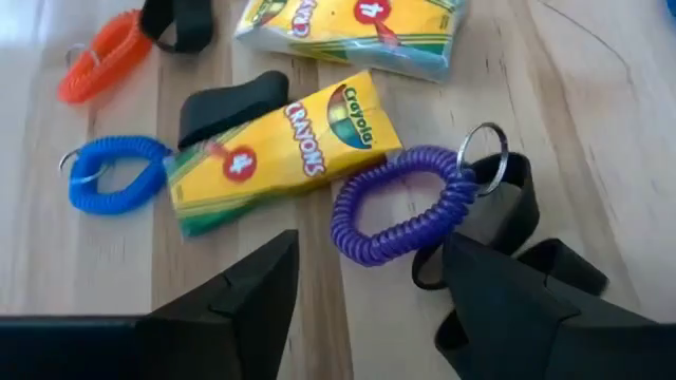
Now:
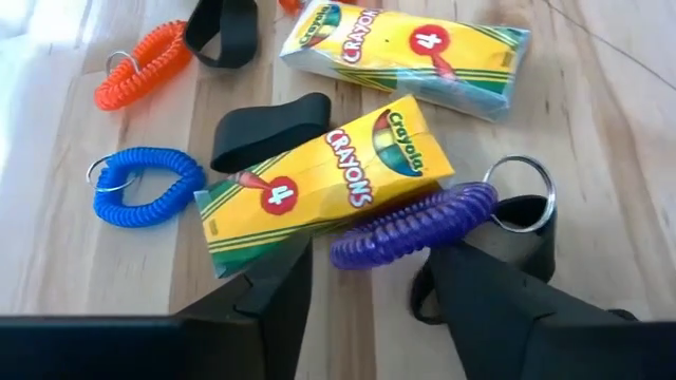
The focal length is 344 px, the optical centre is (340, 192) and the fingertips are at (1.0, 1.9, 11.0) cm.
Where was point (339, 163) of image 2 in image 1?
[296, 134]
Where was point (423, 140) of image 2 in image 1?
[374, 115]
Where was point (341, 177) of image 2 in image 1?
[297, 148]
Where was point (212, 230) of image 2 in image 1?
[179, 195]
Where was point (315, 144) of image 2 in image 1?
[274, 116]
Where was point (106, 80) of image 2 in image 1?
[67, 75]
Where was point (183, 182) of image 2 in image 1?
[153, 166]
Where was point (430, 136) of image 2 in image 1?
[381, 111]
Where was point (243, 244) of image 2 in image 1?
[208, 209]
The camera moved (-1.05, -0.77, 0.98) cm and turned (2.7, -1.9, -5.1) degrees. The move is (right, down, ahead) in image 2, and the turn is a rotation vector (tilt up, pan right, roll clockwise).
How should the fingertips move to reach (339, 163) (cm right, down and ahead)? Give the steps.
In image 1: (296, 134)
Lens distortion: small
With the camera's turn undone = (296, 134) rotated by (-2.7, 1.9, 5.1) degrees = (312, 148)
Disparity in x = 312 - 339 = -27 px
Pixels from centre = 312 - 340 = -28 px
Depth = (focal length · move right - pixels from centre · move ahead) / disparity = (344 · (-1.05) - (-28) · 0.98) / (-27) = (-361.2 - (-27.44)) / (-27) = -333.76 / (-27) = 12.4 cm
Right of the camera = (x - centre x) · depth / focal length = (339 - 340) · 12.4 / 344 = 0.0 cm
Down from the camera = (y - centre y) · depth / focal length = (163 - 192) · 12.4 / 344 = -1.0 cm
From the fingertips = (right, down, depth) - fingertips = (0.0, -1.0, 12.4) - (1.0, 1.9, 11.0) = (-1.0, -2.9, 1.4) cm
Between the fingers? no
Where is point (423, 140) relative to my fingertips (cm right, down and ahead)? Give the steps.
In image 1: (374, 115)
Lens distortion: small
With the camera's turn undone = (374, 115) rotated by (-2.7, 1.9, 5.1) degrees = (391, 135)
Disparity in x = 391 - 423 = -32 px
Pixels from centre = 391 - 340 = 51 px
Depth = (focal length · move right - pixels from centre · move ahead) / disparity = (344 · (-1.05) - 51 · 0.98) / (-32) = (-361.2 - 49.98) / (-32) = -411.18 / (-32) = 12.8 cm
Right of the camera = (x - centre x) · depth / focal length = (423 - 340) · 12.8 / 344 = 3.1 cm
Down from the camera = (y - centre y) · depth / focal length = (140 - 192) · 12.8 / 344 = -1.9 cm
From the fingertips = (right, down, depth) - fingertips = (3.1, -1.9, 12.8) - (1.0, 1.9, 11.0) = (2.1, -3.8, 1.8) cm
Between the fingers? no
